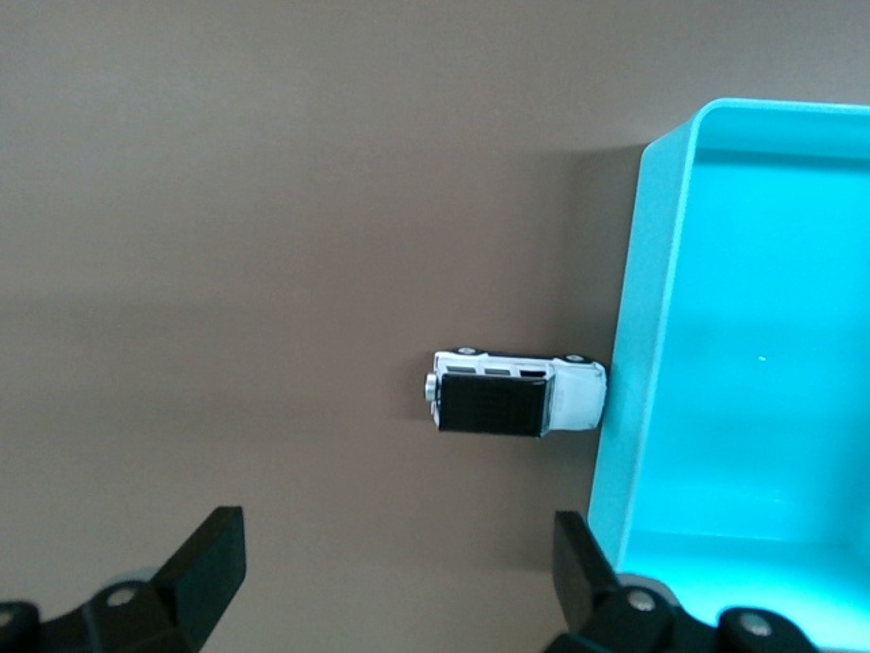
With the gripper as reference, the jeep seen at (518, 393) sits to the right.
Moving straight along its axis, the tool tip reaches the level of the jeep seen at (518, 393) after 19.2 centimetres.
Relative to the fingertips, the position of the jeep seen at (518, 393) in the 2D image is higher.
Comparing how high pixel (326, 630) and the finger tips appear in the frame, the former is lower.
